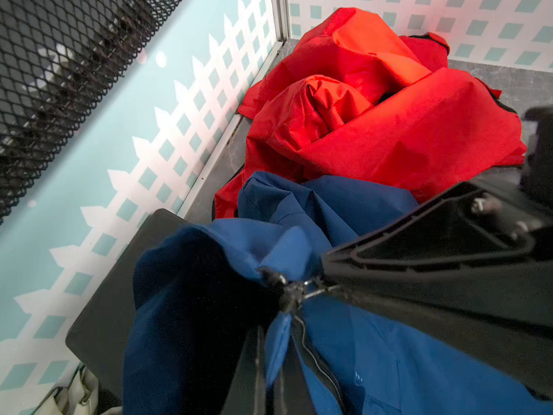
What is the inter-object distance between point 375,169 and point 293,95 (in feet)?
0.512

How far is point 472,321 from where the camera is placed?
79 millimetres

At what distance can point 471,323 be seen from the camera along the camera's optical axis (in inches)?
3.13

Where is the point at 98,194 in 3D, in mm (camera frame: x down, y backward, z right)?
(-19, -351, -260)

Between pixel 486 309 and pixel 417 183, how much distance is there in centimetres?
32.2

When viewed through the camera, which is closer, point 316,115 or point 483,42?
point 316,115

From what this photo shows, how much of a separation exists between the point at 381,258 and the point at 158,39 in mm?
433

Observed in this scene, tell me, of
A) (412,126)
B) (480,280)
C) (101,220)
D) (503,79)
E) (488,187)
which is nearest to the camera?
(480,280)

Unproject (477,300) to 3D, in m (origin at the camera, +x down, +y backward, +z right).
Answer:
(0.026, -0.076, 0.060)

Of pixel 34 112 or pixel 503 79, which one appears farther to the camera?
pixel 503 79

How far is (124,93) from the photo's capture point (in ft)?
1.125

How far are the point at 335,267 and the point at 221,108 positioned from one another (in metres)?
0.538

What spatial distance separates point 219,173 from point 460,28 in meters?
0.601

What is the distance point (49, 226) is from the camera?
303 mm

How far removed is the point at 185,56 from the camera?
16.68 inches

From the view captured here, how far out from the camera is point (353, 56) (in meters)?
0.319

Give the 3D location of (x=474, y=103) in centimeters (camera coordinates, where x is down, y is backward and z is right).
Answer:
(-13.0, -33.4, 26.2)

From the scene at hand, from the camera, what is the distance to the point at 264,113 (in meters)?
0.356

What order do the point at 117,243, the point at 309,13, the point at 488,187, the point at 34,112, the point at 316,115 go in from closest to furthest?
1. the point at 488,187
2. the point at 34,112
3. the point at 316,115
4. the point at 117,243
5. the point at 309,13

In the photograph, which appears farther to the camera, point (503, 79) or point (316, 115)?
point (503, 79)

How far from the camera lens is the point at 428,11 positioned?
54.0cm

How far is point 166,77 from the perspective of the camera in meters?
0.400

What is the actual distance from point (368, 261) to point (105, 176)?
1.275 ft
